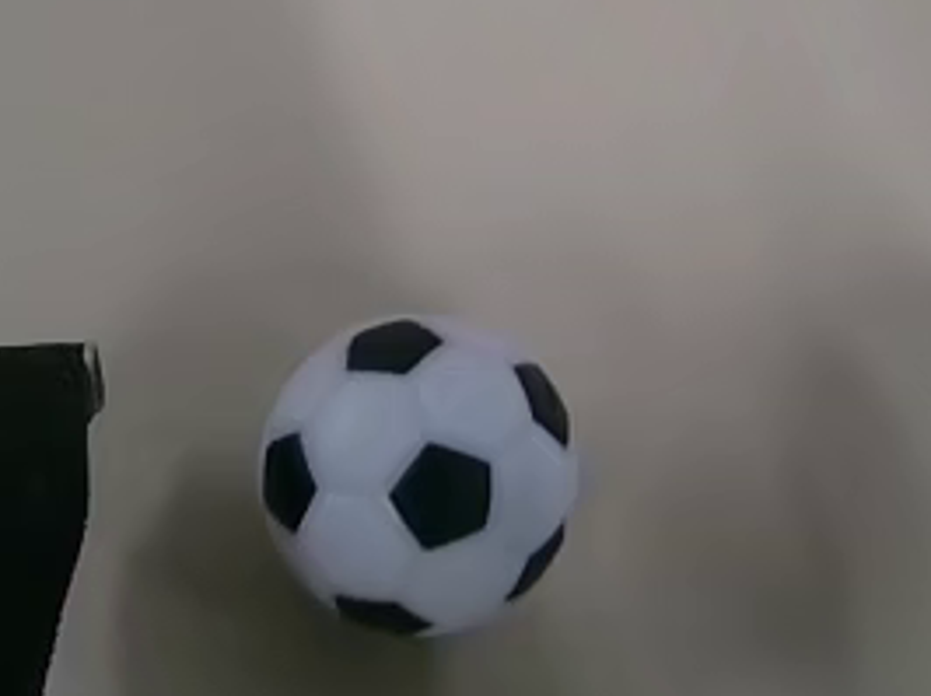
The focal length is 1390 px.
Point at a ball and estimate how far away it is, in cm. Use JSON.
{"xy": [418, 470], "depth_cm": 9.6}
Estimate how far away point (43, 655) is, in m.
0.09
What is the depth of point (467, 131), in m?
0.13
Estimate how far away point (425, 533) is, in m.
0.10
